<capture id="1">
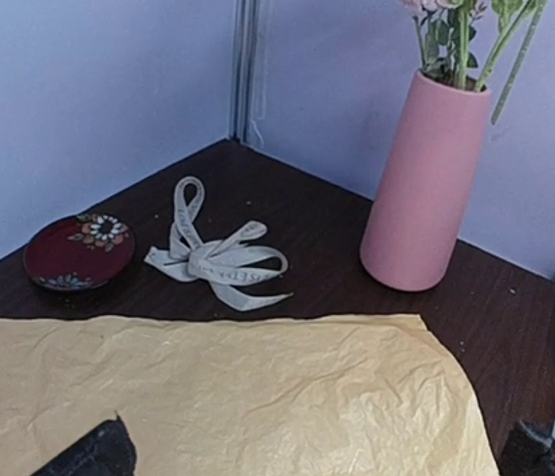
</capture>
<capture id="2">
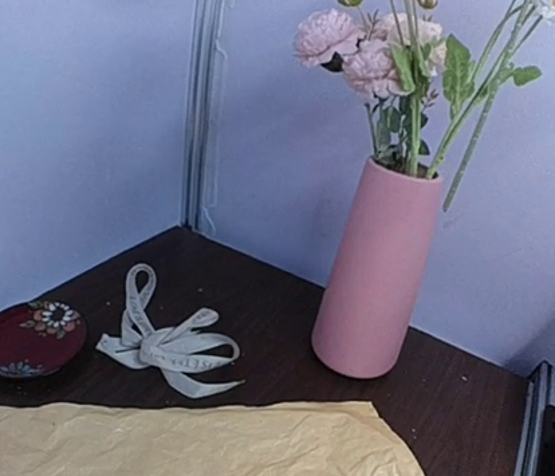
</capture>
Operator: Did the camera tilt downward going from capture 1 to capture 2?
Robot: no
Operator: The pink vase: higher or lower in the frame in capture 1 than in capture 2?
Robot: higher
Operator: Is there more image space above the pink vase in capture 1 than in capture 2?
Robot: no
